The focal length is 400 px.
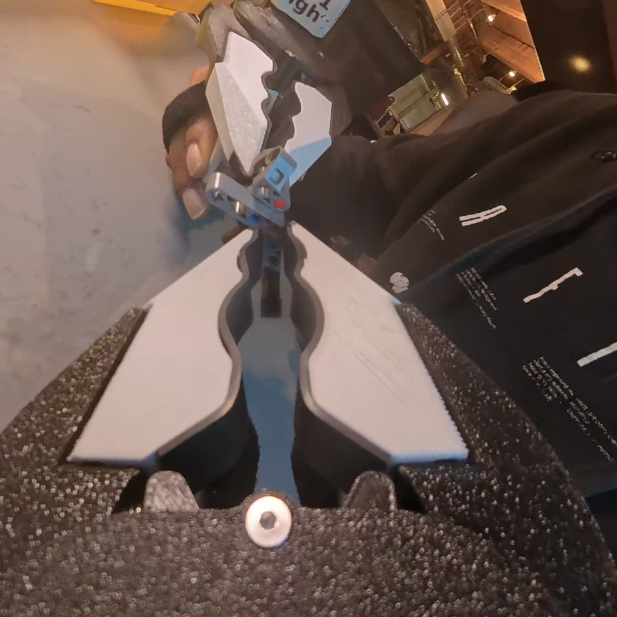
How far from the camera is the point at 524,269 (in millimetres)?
273

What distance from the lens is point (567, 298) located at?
0.820 ft

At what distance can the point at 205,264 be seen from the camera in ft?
0.36

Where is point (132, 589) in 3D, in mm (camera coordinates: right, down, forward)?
(-21, 32, 48)

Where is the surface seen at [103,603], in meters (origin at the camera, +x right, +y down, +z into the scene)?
(-0.023, 0.033, 0.047)

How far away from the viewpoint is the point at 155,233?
0.22 metres

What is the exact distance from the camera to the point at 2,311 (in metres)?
0.13

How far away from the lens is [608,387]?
22.1 cm

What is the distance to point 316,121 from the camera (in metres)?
0.18

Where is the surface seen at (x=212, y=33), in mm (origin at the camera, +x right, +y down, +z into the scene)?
(-44, -128, 168)

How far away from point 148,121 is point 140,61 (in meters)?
0.09

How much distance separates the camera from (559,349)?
24.1 cm

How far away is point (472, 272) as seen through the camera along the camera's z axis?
28.9 centimetres
